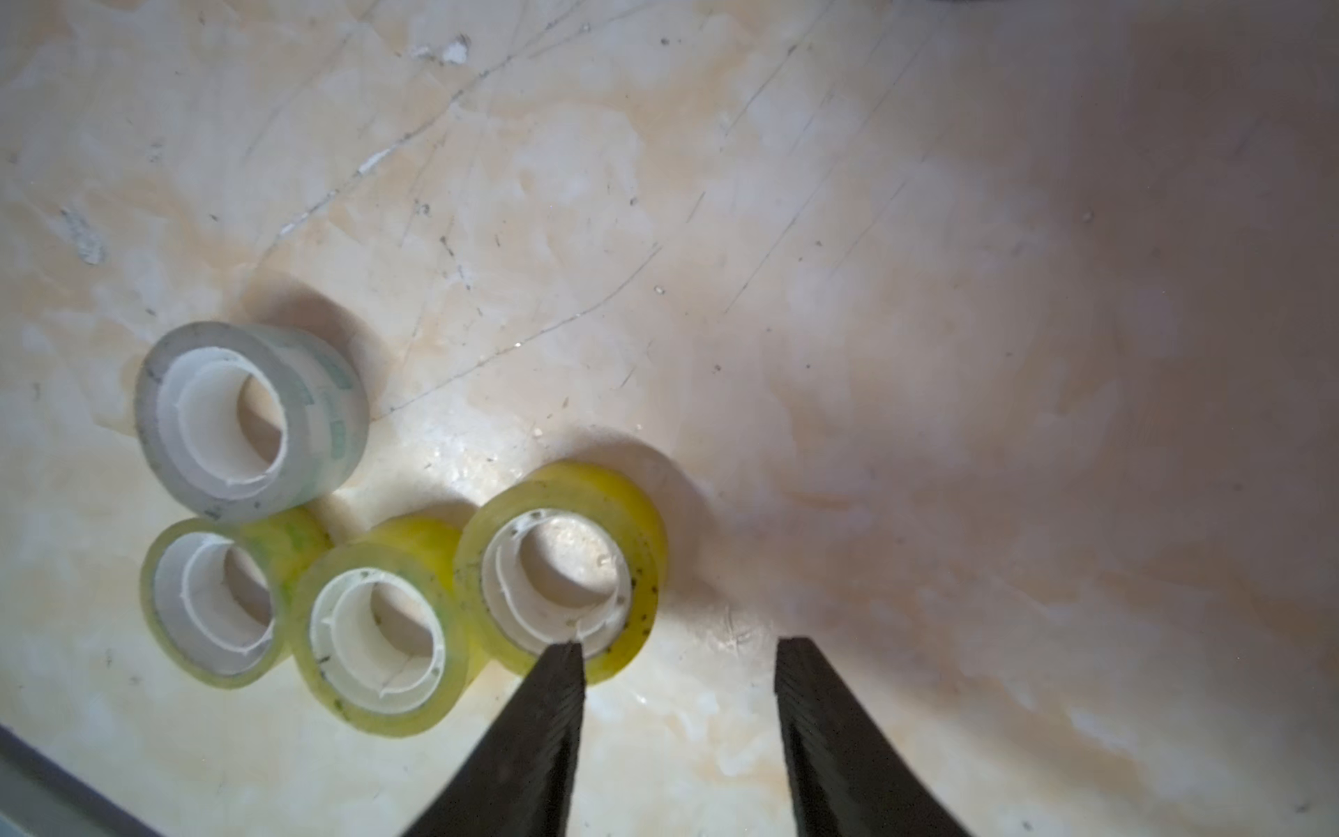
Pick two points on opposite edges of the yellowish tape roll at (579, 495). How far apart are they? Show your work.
Physical size ≈ 4.9 cm
Edge pixels: (456, 556), (663, 583)
Size in the image = √((663 - 456)² + (583 - 556)²) = 209 px
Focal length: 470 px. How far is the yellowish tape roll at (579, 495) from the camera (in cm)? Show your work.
Distance from the camera = focal length · physical size / size in the image = 470 · 4.9 / 209 = 11.0 cm
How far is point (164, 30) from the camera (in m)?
0.12
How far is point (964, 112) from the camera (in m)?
0.11
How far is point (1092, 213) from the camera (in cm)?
10.5
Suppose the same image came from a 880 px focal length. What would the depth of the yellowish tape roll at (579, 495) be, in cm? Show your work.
Distance from the camera = focal length · physical size / size in the image = 880 · 4.9 / 209 = 20.6 cm
